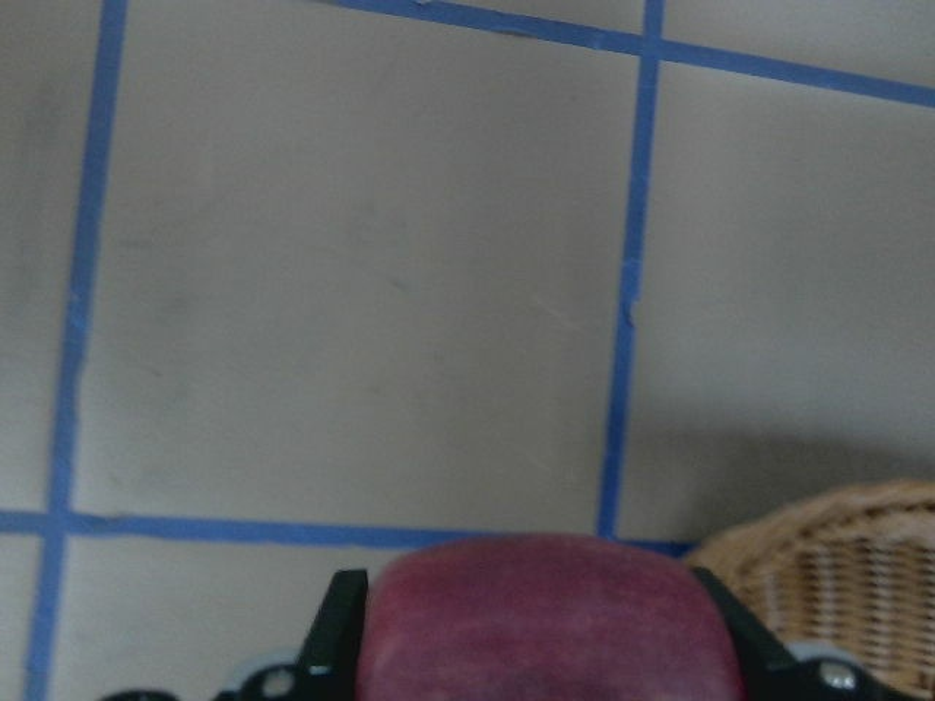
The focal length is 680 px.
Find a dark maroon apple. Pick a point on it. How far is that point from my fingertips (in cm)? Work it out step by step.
Where the fingertips would meet: pixel (520, 595), depth ≈ 16.0 cm
Dark maroon apple: pixel (517, 617), depth ≈ 11.8 cm
Ahead = object depth - fingertip depth = 11.8 - 16.0 = -4.2 cm
Right of the fingertips ≈ -0.4 cm
Down from the fingertips ≈ -1.1 cm
Straight-line distance = √(ahead² + right² + down²) = √((-4.2)² + (-0.4)² + (-1.1)²) = 4.4 cm
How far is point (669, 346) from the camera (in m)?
0.323
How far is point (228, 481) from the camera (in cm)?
29.1
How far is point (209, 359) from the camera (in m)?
0.289
